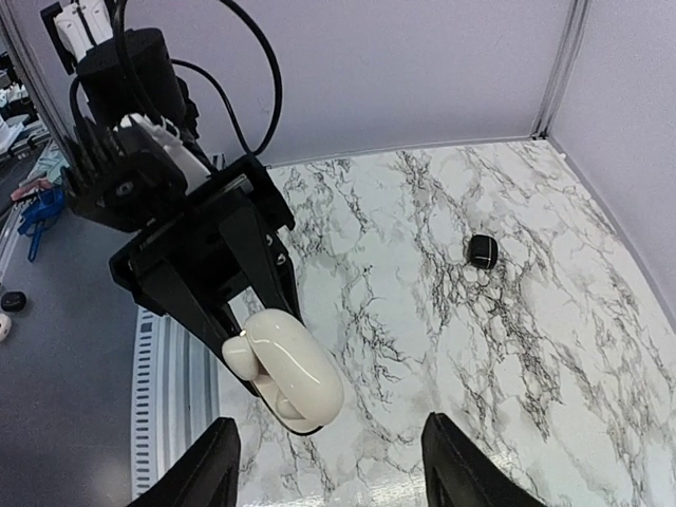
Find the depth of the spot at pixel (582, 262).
Approximately 498 mm
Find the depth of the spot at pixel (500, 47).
Approximately 581 mm
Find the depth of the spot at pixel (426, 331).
Approximately 452 mm
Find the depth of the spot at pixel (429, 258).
Approximately 520 mm
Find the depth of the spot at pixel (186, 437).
Approximately 380 mm
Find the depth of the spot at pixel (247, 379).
Approximately 139 mm
